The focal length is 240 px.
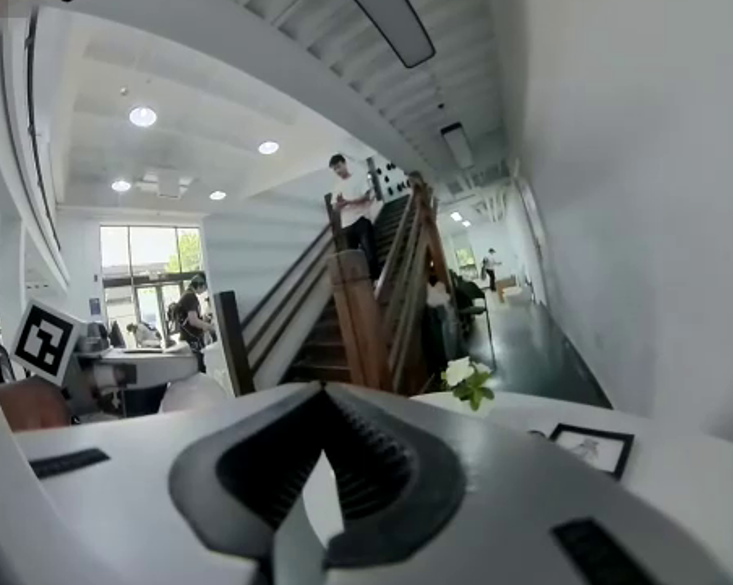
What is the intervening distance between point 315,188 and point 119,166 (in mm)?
5958

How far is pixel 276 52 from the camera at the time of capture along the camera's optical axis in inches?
36.47

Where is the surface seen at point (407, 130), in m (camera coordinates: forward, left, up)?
(2.327, -0.503, 1.753)

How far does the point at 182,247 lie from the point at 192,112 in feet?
15.29

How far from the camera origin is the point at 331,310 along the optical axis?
10.072ft

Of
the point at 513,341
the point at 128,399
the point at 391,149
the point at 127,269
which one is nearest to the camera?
the point at 128,399

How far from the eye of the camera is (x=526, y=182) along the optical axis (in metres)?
2.55

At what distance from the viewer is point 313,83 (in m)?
1.24

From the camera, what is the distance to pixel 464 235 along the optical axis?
17.700ft

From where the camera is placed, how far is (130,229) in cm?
531.5

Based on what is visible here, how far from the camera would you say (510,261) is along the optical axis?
480.7 centimetres

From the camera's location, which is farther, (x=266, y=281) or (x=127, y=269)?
(x=127, y=269)

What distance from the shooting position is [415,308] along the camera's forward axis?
86.59 inches

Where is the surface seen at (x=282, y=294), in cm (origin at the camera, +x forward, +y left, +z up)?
(266.2, 94.5, -3.1)

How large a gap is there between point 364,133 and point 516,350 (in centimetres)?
277.5

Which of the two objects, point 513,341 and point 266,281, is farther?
point 513,341

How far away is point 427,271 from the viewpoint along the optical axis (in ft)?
9.07

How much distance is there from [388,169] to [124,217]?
8529 mm

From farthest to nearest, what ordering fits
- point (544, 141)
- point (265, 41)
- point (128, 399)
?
point (544, 141) > point (265, 41) > point (128, 399)

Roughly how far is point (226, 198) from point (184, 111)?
11.094 feet

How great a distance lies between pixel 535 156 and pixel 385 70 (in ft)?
4.81

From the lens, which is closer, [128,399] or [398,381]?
[128,399]

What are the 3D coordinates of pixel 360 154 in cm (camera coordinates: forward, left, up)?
(603.9, 7.5, 376.8)
